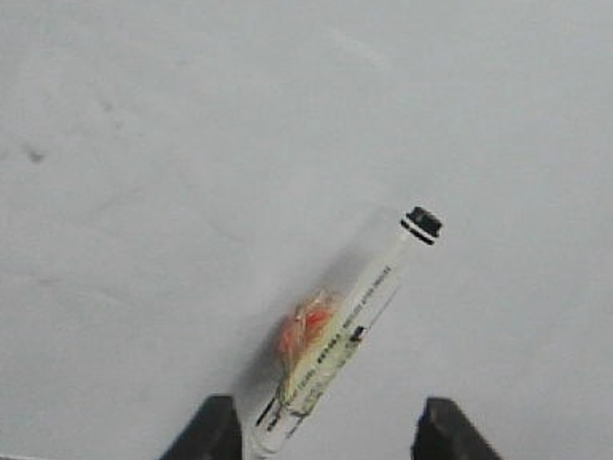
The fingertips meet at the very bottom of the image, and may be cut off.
How far forward is the white marker pen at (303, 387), measured from the fingertips along where the gripper points? -> 17.1 centimetres
